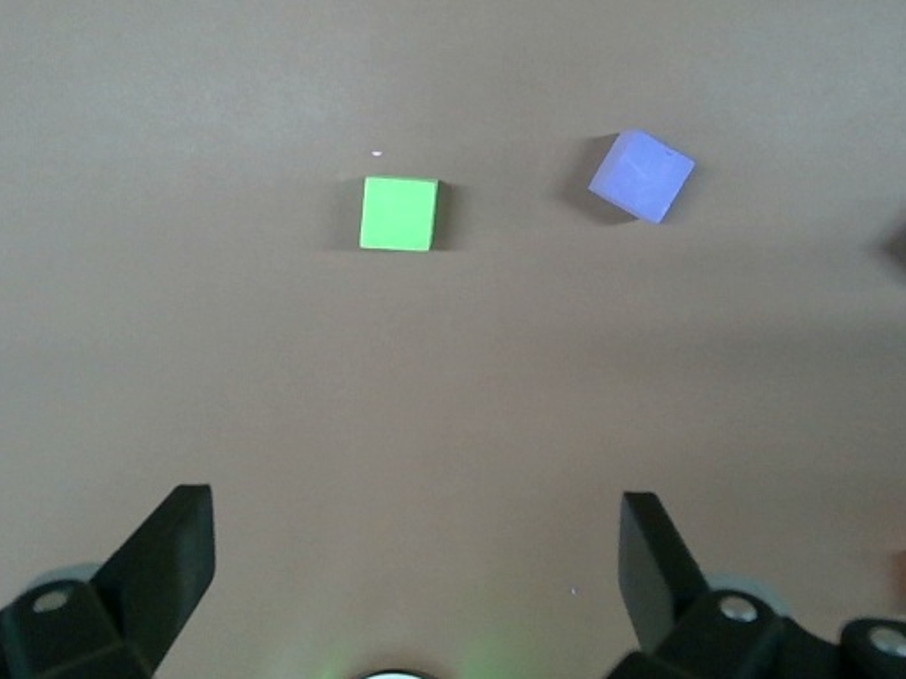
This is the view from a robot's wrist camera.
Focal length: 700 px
Which side of the purple block @ 644,172 is the green cube @ 397,220 not on, right or left?
a) right
b) left

a

If a text caption were centered exactly between the purple block @ 644,172 and the green cube @ 397,220, on which side of the caption would the purple block @ 644,172 be: right or left?
a) left
b) right

b

